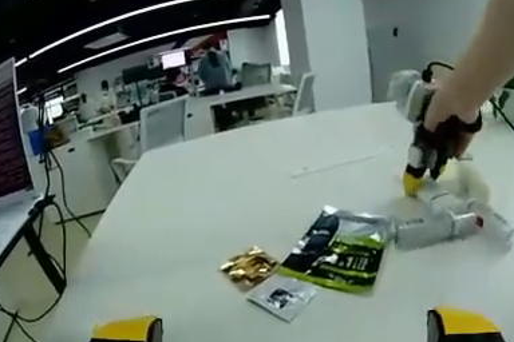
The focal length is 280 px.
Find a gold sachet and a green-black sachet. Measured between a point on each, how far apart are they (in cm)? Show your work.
Gold sachet: at (248, 266), depth ~ 35.2 cm
Green-black sachet: at (339, 253), depth ~ 35.1 cm
Difference across the image ~ 11.8 cm
Depth difference = 35.2 - 35.1 = 0.1 cm
Total distance = sqrt(difference across the image**2 + depth difference**2) = sqrt(11.8**2 + 0.1**2) = 11.8 cm
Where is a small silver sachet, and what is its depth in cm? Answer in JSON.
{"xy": [284, 302], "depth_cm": 29.0}
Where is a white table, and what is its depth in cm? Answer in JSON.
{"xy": [264, 187], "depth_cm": 57.0}
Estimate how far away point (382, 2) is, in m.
3.150
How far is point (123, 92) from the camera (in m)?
4.572
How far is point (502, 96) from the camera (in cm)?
77.4
